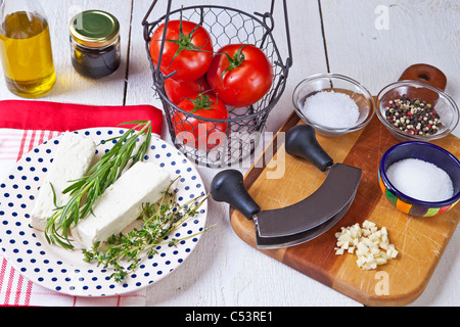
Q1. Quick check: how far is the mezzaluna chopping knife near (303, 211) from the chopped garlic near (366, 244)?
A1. About 7.5 centimetres, straight-line.

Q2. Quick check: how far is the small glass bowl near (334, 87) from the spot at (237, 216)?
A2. About 22.9 centimetres, straight-line.

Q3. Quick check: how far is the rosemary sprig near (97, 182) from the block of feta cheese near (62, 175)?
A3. About 4.7 centimetres, straight-line.

